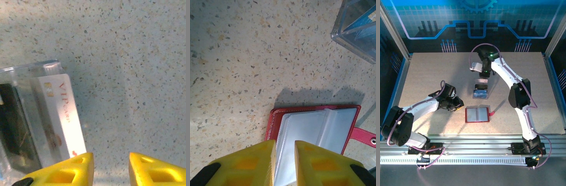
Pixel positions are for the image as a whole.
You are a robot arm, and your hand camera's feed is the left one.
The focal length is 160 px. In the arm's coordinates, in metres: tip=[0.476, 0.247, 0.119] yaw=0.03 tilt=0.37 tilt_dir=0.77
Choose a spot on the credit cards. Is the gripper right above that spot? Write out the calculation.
Credit cards: at (65, 113)
Spot straight below the gripper: (86, 112)
Offset right in the picture: about -0.023 m
Offset up in the picture: about 0.019 m
Picture right, in the arm's axes = (cos(yaw), sin(yaw)) = (cos(0.03), sin(0.03)) = (1.000, 0.030)
Picture up, in the arm's axes = (-sin(yaw), cos(yaw)) = (-0.030, 1.000)
Move = offset right * picture right + offset up * picture up = -0.023 * (1.000, 0.030) + 0.019 * (-0.030, 1.000) = (-0.024, 0.018) m
New position = tip + move = (0.476, 0.247) + (-0.024, 0.018) = (0.452, 0.265) m
Distance to move = sqrt((-0.024)^2 + 0.018^2) = 0.030 m
Lined up (within 0.02 m)? 0.030 >= 0.02, so no
